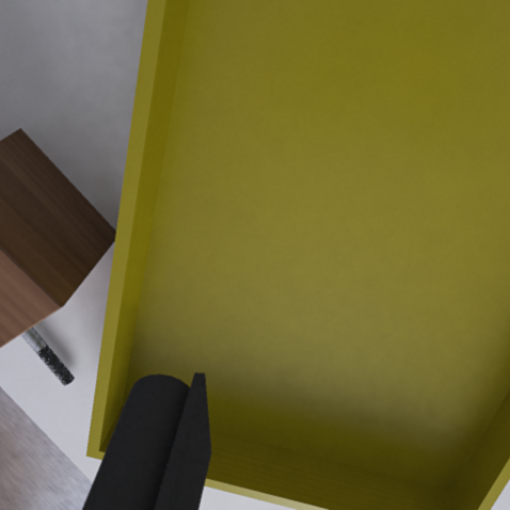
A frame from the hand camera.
Input: left or right for the block
Tell me briefly.
Output: Hmm, left.
Input: left or right for the point at (275,217)
Tell me briefly.
Output: Hmm, left.
Input: left or right for the bolt
Tell me briefly.
Output: Hmm, left.
Input: left or right for the point at (403,444)
Tell me briefly.
Output: Hmm, right.
